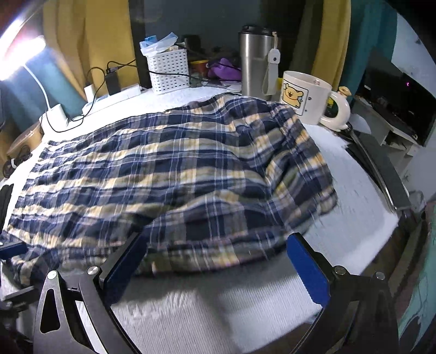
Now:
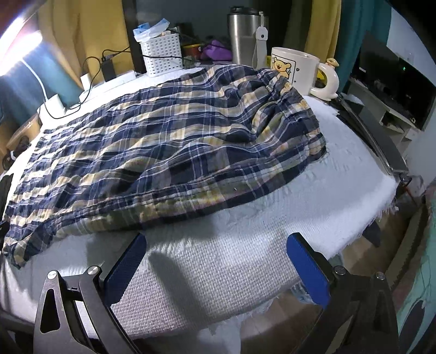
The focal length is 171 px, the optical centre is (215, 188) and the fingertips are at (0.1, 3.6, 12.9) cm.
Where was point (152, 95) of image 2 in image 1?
[159, 122]
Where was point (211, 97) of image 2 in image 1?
[222, 132]
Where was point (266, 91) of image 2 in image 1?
[280, 135]
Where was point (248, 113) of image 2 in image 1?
[261, 159]
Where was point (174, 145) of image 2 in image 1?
[186, 190]
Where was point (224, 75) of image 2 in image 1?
[235, 109]
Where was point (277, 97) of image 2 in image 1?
[292, 145]
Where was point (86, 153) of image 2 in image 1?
[91, 180]
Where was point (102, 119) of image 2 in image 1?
[108, 144]
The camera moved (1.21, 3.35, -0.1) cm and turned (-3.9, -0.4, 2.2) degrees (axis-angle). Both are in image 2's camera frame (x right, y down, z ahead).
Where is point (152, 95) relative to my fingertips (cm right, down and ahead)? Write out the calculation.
Same point in image 1: (159, 122)
Lens distortion: too large to triangulate
Depth by eye ≈ 20.6 cm
Right of the camera ≈ -9.0 cm
Down from the camera ≈ -13.3 cm
From the fingertips = (right, down, depth) - fingertips = (-9.0, -13.3, 20.6) - (0.1, 3.6, 12.9) = (-9.1, -16.9, 7.7) cm
Is that point where the fingertips would close? no
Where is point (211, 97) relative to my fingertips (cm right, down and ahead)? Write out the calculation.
Same point in image 1: (222, 132)
Lens distortion: too large to triangulate
Depth by eye ≈ 19.5 cm
Right of the camera ≈ -0.5 cm
Down from the camera ≈ -11.5 cm
From the fingertips = (right, down, depth) - fingertips = (-0.5, -11.5, 19.5) - (0.1, 3.6, 12.9) = (-0.6, -15.1, 6.6) cm
Is that point where the fingertips would close? no
